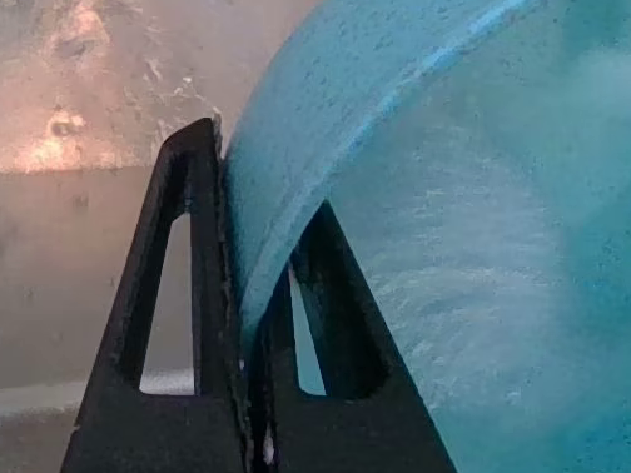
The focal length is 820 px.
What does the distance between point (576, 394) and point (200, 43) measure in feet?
0.743

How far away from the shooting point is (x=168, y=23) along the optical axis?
13.67 inches

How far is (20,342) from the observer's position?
361 mm

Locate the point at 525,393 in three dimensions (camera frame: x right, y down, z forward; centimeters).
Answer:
(4.5, 3.5, 19.8)

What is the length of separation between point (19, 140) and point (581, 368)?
23.9cm

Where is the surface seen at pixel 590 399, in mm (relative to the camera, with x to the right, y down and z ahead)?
(59, 36, 200)

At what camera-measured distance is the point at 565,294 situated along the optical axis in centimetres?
19.5

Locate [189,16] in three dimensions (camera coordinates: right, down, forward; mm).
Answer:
(-55, -96, 351)

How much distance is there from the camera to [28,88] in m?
0.328

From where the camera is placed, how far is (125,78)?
348 mm

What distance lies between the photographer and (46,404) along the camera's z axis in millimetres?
371

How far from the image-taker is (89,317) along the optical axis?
0.377 meters

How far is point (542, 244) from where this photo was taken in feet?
0.621

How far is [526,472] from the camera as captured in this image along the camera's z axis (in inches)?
7.68
